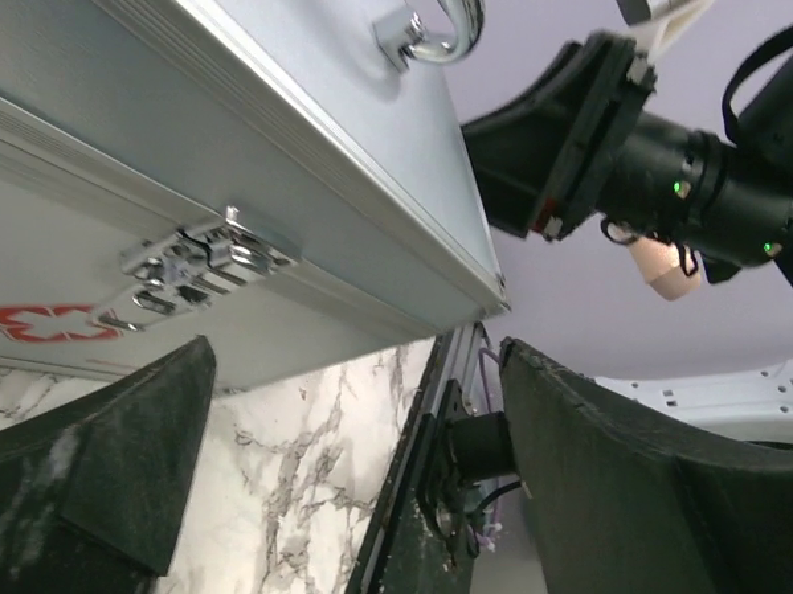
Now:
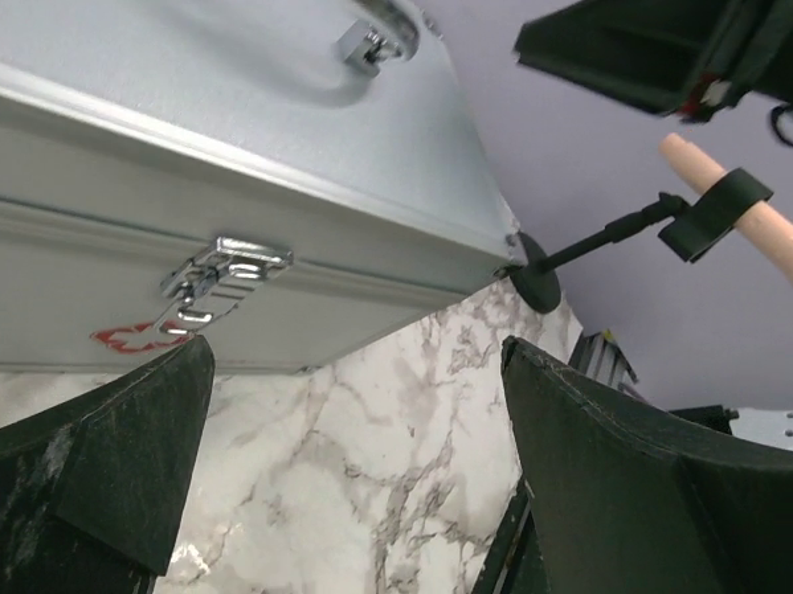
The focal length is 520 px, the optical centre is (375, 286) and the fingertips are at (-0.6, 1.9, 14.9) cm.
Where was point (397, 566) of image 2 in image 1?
[289, 539]
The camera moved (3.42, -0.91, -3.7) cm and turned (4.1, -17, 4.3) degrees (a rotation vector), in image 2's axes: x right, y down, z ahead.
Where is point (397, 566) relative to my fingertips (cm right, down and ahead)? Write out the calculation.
Match in image 1: (289, 539)
Lens distortion: small
With the camera's turn undone = (289, 539) rotated by (-4.1, 17, -4.3) degrees = (466, 587)
Parallax in x = 466 - 397 = 69 px
Pixels from centre = 466 - 375 = 91 px
Depth = (focal length * move right - pixels from centre * move ahead) / parallax = (520 * 3.42 - 91 * (-3.7)) / 69 = (1778.4 - (-336.7)) / 69 = 2115.1 / 69 = 30.7 cm
Right of the camera ≈ 1.3 cm
Down from the camera ≈ 16.7 cm
From the fingertips = (right, down, depth) - fingertips = (1.3, 16.7, 30.7) - (-0.6, 1.9, 14.9) = (1.9, 14.8, 15.8) cm
Would the fingertips close on that exact spot? no
